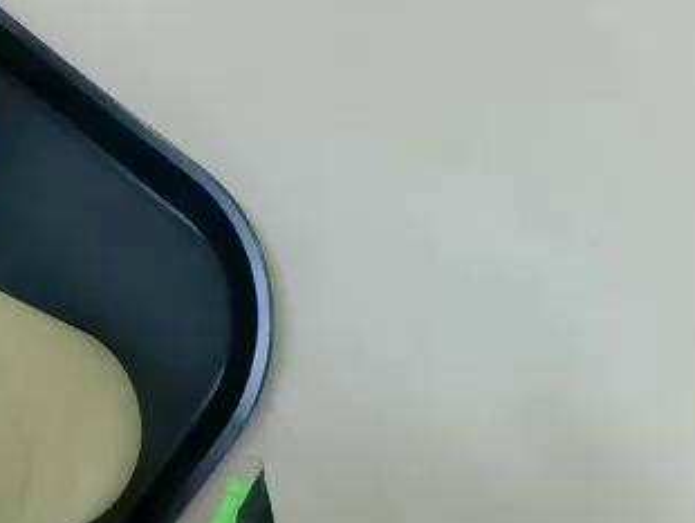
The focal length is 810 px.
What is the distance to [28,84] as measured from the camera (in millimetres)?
265

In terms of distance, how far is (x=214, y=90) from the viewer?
0.268 metres

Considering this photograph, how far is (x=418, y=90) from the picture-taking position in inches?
10.45

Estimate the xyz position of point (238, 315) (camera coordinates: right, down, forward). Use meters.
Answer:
(-0.034, 0.016, 0.248)

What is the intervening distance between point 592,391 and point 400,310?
66mm

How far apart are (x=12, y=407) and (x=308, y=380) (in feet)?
0.395

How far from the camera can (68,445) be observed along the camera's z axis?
0.174 meters

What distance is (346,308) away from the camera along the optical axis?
254mm

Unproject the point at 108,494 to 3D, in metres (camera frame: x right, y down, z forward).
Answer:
(-0.071, 0.067, 0.225)

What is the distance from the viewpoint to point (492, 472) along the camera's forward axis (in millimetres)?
243

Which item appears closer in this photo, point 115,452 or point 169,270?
point 115,452

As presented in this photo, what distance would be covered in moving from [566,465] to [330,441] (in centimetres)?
7.4

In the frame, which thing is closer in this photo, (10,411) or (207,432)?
(10,411)

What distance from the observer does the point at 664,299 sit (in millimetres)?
251

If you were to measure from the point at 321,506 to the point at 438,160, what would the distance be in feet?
0.379

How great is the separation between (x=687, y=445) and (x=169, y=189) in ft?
0.609

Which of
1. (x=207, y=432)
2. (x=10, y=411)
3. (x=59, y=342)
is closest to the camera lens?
(x=10, y=411)

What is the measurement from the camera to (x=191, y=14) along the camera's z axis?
273 millimetres

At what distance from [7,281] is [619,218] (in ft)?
0.667

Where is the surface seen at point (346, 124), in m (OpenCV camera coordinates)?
(-0.001, -0.045, 0.264)

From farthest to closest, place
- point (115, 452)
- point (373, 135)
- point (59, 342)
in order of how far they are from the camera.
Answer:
point (373, 135), point (115, 452), point (59, 342)

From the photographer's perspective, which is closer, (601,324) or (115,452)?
(115,452)

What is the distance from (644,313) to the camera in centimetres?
25.0
